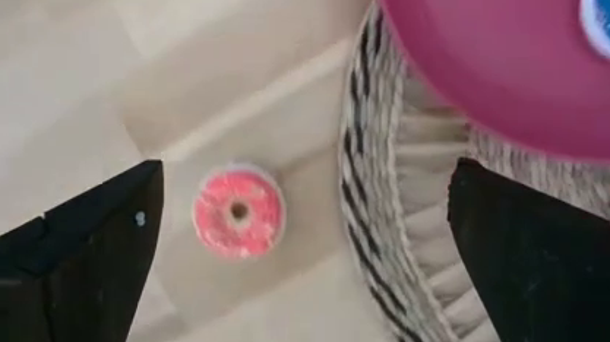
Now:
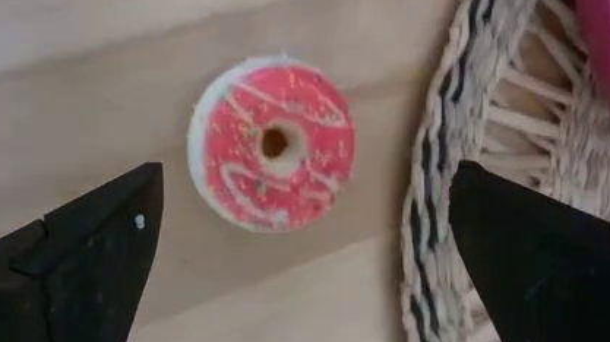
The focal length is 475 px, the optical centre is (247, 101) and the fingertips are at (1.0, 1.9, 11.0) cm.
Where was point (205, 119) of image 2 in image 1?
[198, 208]
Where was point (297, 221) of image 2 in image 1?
[255, 253]
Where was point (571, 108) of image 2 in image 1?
[473, 128]
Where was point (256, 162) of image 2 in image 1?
[224, 225]
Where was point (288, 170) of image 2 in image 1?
[246, 225]
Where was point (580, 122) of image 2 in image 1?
[488, 132]
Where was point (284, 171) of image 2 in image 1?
[243, 226]
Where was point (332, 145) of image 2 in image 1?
[265, 207]
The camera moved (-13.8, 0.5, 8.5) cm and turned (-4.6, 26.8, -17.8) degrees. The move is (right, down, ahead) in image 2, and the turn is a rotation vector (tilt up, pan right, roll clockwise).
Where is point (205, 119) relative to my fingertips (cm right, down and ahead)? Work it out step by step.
In image 1: (198, 208)
Lens distortion: small
With the camera's turn undone = (198, 208) rotated by (4.6, -26.8, 17.8) degrees = (-84, 123)
Parallax in x = -84 - 205 = -289 px
Pixels from centre = -84 - 247 = -331 px
Depth = (focal length * move right - pixels from centre * move ahead) / parallax = (475 * (-13.8) - (-331) * 8.5) / (-289) = (-6555 - (-2813.5)) / (-289) = -3741.5 / (-289) = 12.9 cm
Right of the camera = (x - centre x) * depth / focal length = (205 - 247) * 12.9 / 475 = -1.1 cm
Down from the camera = (y - centre y) * depth / focal length = (119 - 101) * 12.9 / 475 = 0.5 cm
Offset = (right, down, depth) - fingertips = (-1.1, 0.5, 12.9) - (1.0, 1.9, 11.0) = (-2.1, -1.4, 1.9) cm
Is that point where the fingertips would close? no
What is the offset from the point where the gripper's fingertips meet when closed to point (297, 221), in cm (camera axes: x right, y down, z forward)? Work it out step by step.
In image 1: (255, 253)
Lens distortion: small
With the camera's turn undone = (255, 253) rotated by (4.6, -26.8, 17.8) degrees = (-26, 186)
Parallax in x = -26 - 297 = -323 px
Pixels from centre = -26 - 247 = -273 px
Depth = (focal length * move right - pixels from centre * move ahead) / parallax = (475 * (-13.8) - (-273) * 8.5) / (-323) = (-6555 - (-2320.5)) / (-323) = -4234.5 / (-323) = 13.1 cm
Right of the camera = (x - centre x) * depth / focal length = (297 - 247) * 13.1 / 475 = 1.4 cm
Down from the camera = (y - centre y) * depth / focal length = (221 - 101) * 13.1 / 475 = 3.3 cm
Offset = (right, down, depth) - fingertips = (1.4, 3.3, 13.1) - (1.0, 1.9, 11.0) = (0.4, 1.4, 2.1) cm
Is that point where the fingertips would close? no
